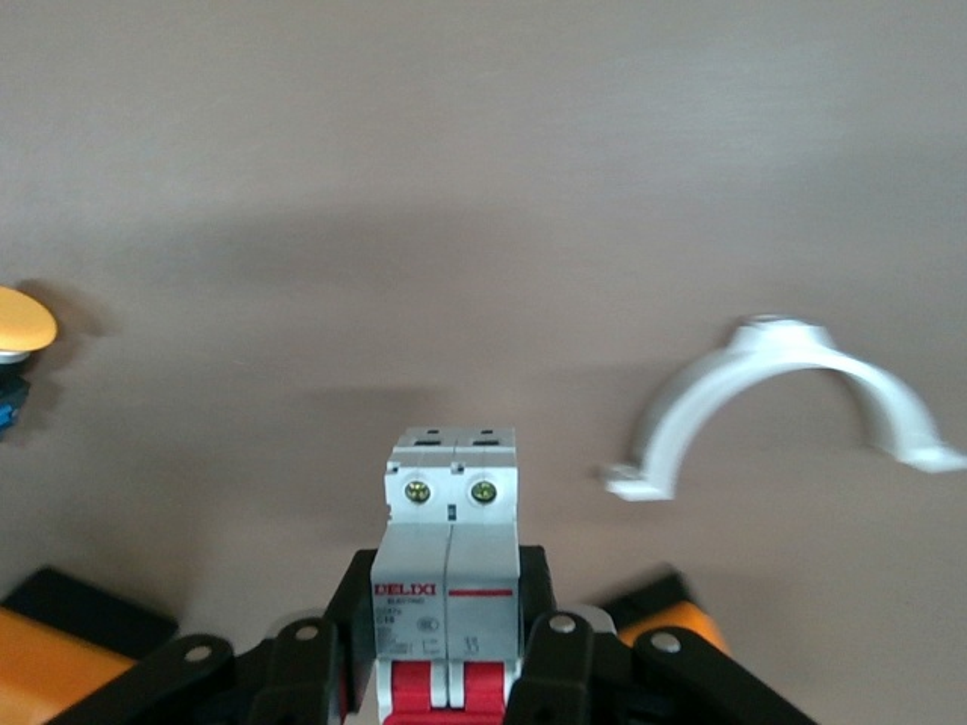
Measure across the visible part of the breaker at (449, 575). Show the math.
True size: about 3.5 cm
Edges: (371, 578), (518, 573)
Apparent size = sqrt((518 - 371)^2 + (578 - 573)^2) = 147 px
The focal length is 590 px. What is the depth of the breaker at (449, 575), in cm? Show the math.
Distance = focal length * true size / apparent size = 590 * 3.5 / 147 = 14.0 cm
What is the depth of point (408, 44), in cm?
22.9
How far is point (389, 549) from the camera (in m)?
0.15
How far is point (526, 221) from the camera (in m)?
0.25
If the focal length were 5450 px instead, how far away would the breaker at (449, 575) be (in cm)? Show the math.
Distance = focal length * true size / apparent size = 5450 * 3.5 / 147 = 129.8 cm
